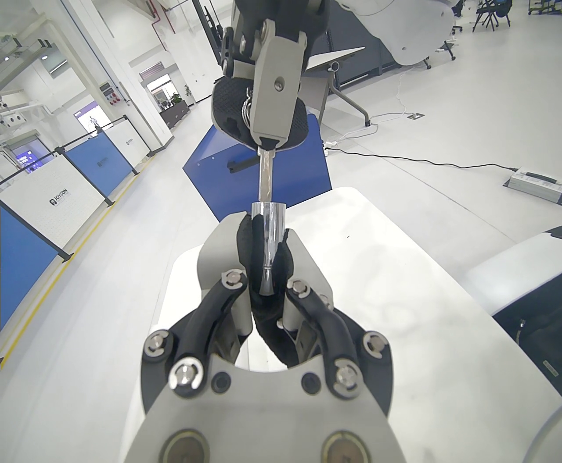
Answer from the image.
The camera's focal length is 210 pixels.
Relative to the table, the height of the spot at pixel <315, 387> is 29 centimeters.
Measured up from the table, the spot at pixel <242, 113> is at 34 centimeters.
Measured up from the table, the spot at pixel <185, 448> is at 30 centimeters.
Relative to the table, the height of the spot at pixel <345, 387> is 29 centimeters.
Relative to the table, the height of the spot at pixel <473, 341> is 0 centimeters.
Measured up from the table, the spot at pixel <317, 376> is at 29 centimeters.
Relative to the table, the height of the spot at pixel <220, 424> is 30 centimeters.
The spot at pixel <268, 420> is 29 centimeters above the table.
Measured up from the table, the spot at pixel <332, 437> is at 29 centimeters.
